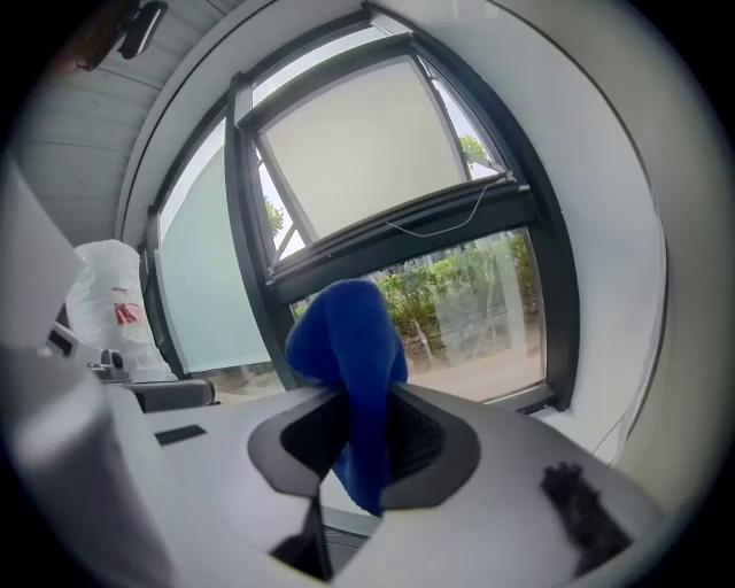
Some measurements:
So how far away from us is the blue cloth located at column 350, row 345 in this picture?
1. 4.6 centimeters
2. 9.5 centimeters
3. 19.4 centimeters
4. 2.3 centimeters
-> 2
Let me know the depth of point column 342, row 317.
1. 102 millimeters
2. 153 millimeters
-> 1
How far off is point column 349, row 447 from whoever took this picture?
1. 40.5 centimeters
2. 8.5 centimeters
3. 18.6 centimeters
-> 2
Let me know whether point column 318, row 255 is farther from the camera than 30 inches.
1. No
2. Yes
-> 1
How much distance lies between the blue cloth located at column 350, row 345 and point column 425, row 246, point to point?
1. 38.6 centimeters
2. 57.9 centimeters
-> 1
